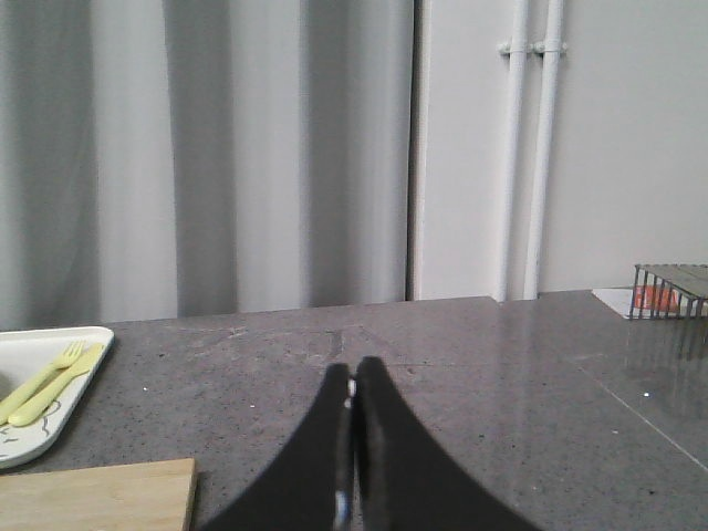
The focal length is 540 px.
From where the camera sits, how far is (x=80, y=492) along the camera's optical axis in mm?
379

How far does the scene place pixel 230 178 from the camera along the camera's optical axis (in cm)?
75.7

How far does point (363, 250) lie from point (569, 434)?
395 mm

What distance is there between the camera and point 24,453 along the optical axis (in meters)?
0.43

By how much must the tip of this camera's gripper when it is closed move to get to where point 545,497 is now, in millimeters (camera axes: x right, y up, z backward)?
(139, -146, -283)

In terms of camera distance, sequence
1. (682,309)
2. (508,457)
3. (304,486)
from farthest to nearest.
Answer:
(682,309) → (508,457) → (304,486)

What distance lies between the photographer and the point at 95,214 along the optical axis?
752 millimetres

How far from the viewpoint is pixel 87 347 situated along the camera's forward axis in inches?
24.86

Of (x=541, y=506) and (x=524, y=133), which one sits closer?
(x=541, y=506)

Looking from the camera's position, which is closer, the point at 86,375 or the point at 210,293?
the point at 86,375

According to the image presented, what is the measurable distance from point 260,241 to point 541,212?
0.40 meters

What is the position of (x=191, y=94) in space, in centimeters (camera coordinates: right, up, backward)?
(-20.4, 20.3, -70.3)

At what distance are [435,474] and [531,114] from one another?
2.458ft

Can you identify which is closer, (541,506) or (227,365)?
(541,506)

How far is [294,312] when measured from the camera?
0.76 m

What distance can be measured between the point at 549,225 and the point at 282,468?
782 mm

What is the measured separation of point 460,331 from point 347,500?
2.101 ft

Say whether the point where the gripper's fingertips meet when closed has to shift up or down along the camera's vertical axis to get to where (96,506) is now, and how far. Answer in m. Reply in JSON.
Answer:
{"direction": "down", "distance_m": 0.137}

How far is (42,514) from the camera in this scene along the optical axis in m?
0.36

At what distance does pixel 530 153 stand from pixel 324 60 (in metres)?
0.31

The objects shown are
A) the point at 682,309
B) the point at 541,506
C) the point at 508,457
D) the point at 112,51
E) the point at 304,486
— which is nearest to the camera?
the point at 304,486

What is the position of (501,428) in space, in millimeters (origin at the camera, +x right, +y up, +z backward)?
(133, -155, -483)

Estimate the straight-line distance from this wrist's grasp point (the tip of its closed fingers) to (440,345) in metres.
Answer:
0.55

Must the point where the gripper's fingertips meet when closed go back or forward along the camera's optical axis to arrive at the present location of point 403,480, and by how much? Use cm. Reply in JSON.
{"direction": "back", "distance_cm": 4.6}

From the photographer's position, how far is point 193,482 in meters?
0.39

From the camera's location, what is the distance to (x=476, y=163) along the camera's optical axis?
76.2 cm

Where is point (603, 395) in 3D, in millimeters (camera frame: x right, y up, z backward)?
(248, -140, -539)
